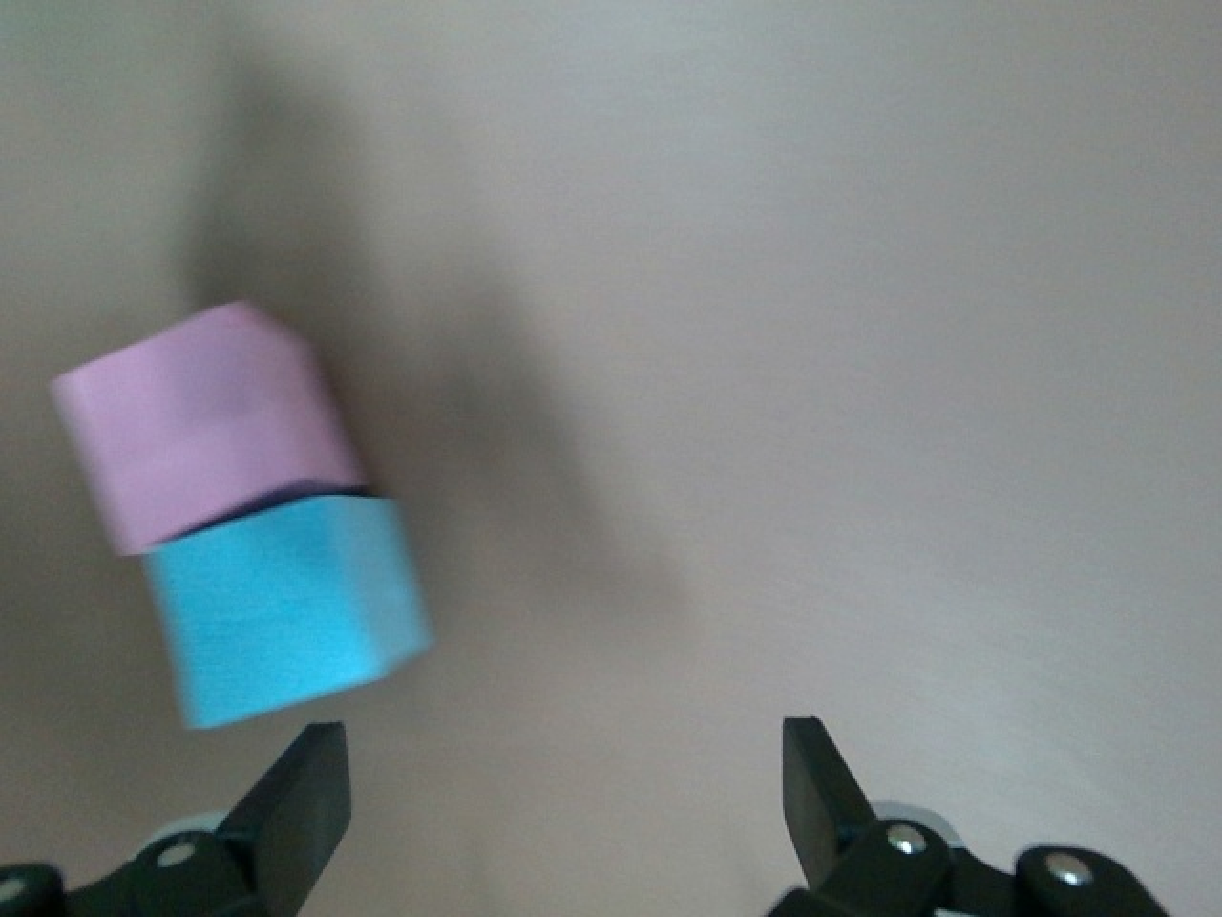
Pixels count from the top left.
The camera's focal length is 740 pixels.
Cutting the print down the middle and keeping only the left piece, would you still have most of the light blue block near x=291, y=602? yes
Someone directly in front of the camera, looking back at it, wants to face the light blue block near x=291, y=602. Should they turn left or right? right
